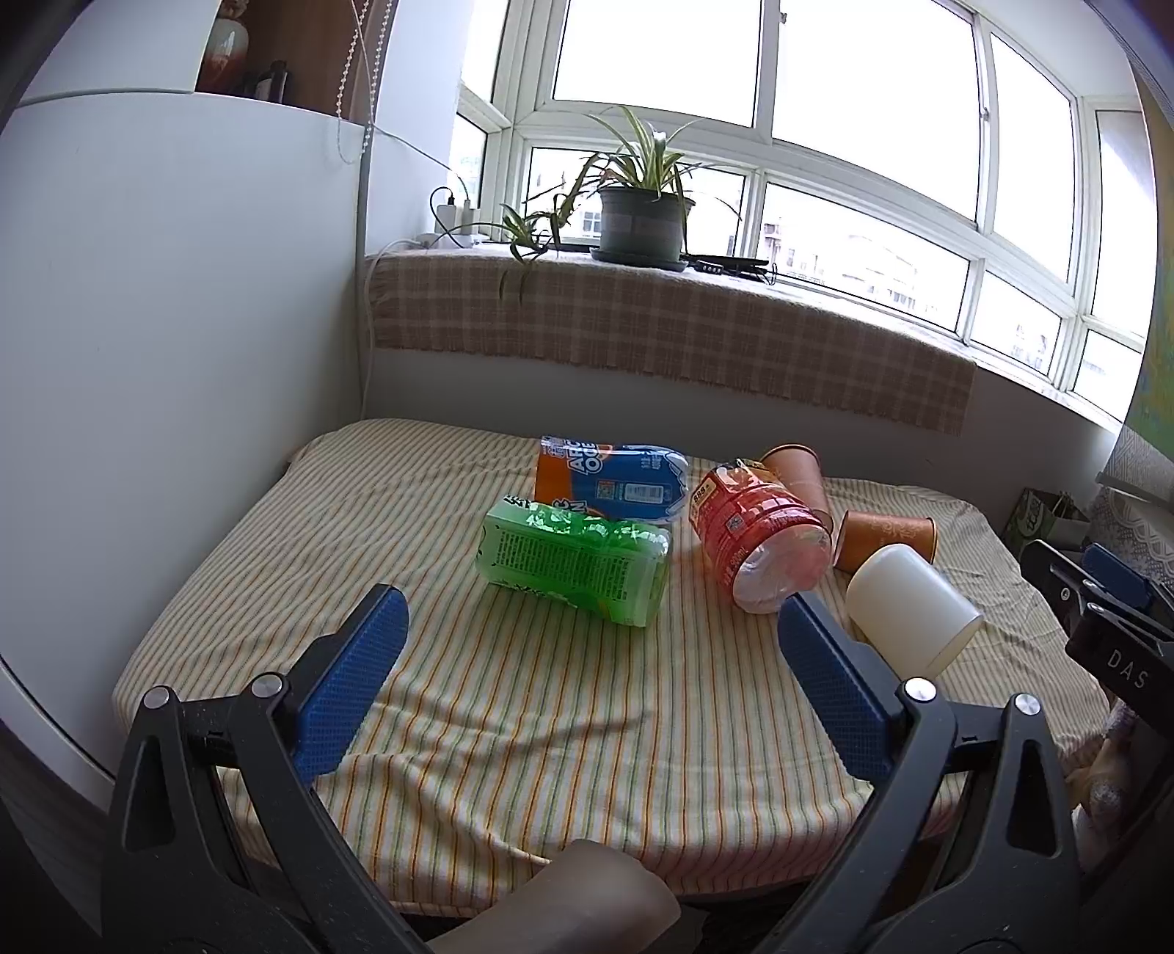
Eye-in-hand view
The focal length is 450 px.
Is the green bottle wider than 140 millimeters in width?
No
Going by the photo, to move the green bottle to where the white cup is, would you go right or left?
Right
